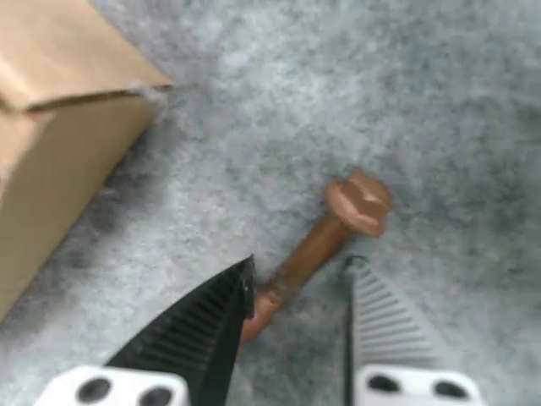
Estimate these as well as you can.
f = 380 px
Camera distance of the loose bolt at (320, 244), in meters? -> around 0.105 m
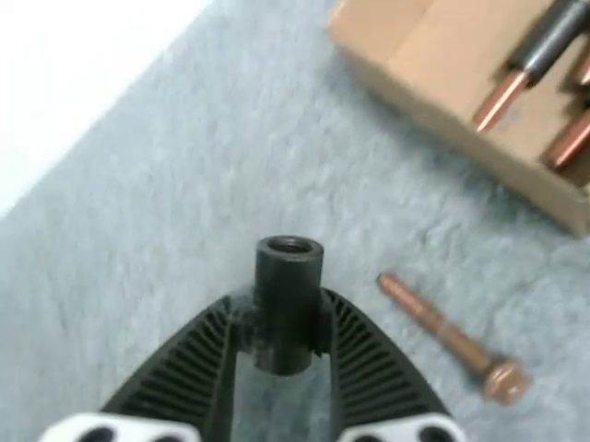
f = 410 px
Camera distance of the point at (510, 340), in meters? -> around 0.165 m
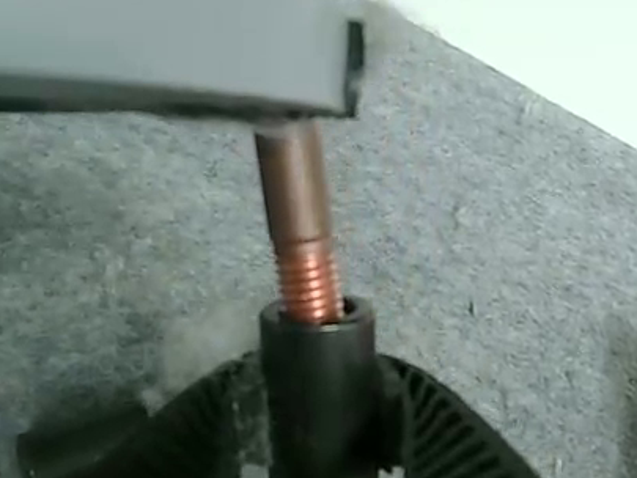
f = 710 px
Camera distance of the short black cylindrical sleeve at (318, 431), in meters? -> around 0.106 m
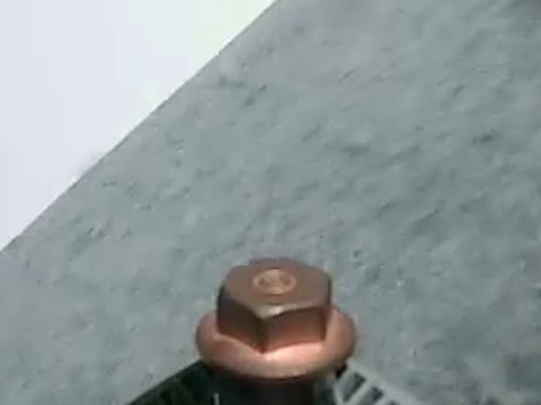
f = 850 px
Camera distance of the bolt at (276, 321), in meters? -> around 0.109 m
